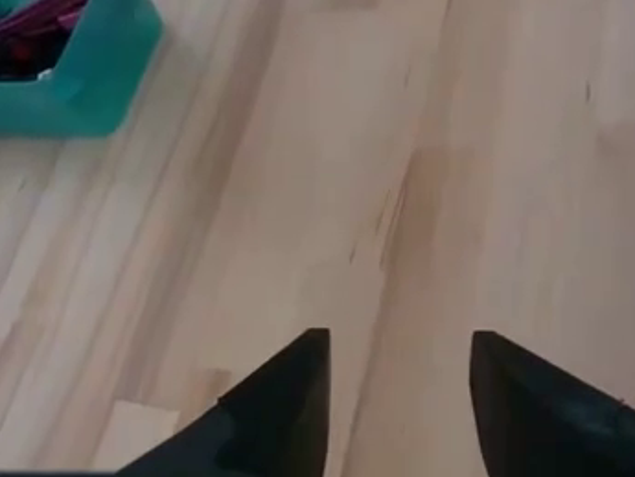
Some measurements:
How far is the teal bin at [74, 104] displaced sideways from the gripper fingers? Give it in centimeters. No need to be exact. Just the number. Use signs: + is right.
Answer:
-19
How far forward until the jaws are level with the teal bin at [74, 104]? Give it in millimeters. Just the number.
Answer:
297
